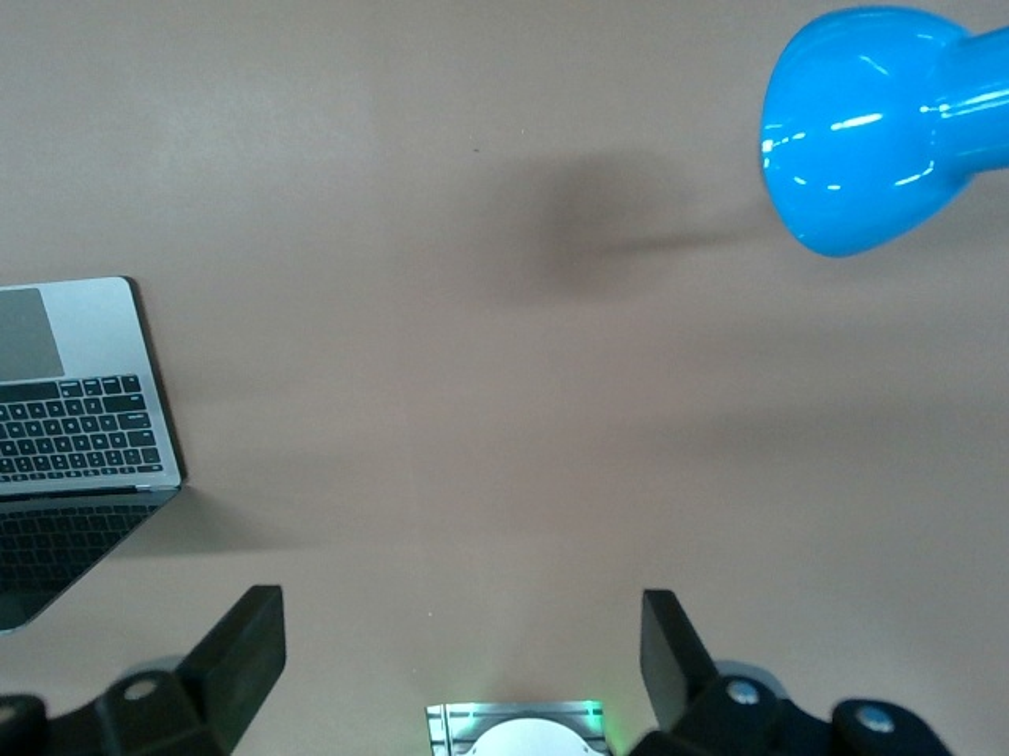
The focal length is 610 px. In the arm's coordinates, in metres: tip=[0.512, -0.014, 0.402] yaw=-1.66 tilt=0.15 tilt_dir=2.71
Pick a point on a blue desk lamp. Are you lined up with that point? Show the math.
Blue desk lamp: pixel (888, 101)
Where the gripper would land: (514, 330)
Gap right in the picture ~ 0.169 m
Gap up in the picture ~ 0.147 m
Picture right, in the arm's axes = (cos(yaw), sin(yaw)) = (cos(-1.66), sin(-1.66)) = (-0.089, -0.996)
Picture up, in the arm's axes = (-sin(yaw), cos(yaw)) = (0.996, -0.089)
Move = gap right * picture right + gap up * picture up = 0.169 * (-0.089, -0.996) + 0.147 * (0.996, -0.089) = (0.131, -0.181) m
Target = tip + move = (0.512, -0.014) + (0.131, -0.181) = (0.643, -0.195) m
Distance to move = sqrt(0.131**2 + (-0.181)**2) = 0.223 m
Lined up (within 0.02 m)? 0.223 >= 0.02, so no
